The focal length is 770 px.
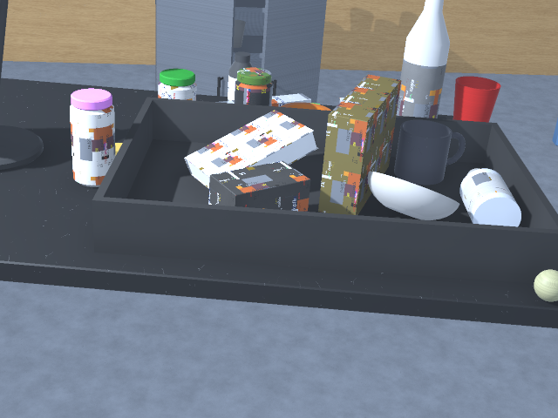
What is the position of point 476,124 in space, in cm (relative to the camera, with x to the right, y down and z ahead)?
(33.6, -14.3, 131.6)

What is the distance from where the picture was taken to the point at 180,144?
52.27 inches

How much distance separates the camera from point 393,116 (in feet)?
4.07

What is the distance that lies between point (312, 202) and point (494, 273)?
0.973 feet

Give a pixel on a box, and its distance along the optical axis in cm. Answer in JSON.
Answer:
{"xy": [357, 144], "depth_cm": 106.9}

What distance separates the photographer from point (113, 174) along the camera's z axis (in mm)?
1030

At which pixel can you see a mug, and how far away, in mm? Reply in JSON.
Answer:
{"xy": [425, 151], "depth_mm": 1222}

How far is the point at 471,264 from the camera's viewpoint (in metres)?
0.99

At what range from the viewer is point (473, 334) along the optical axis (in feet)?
7.38

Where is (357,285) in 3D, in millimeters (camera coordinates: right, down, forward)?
(99, 95, 967)

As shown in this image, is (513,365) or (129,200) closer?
(129,200)

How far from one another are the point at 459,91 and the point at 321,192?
430 millimetres

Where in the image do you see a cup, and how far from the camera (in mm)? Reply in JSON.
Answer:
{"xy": [474, 98], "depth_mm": 1384}

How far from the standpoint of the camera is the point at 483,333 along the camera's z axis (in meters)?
2.26

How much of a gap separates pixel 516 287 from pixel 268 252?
32.1 cm

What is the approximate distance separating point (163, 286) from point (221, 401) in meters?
1.03

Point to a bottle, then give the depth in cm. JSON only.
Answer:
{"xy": [489, 198], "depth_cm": 106.8}

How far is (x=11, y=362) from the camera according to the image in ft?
6.54

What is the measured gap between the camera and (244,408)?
1.90 m

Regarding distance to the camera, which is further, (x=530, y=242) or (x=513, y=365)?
(x=513, y=365)

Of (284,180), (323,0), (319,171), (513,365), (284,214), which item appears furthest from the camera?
(323,0)
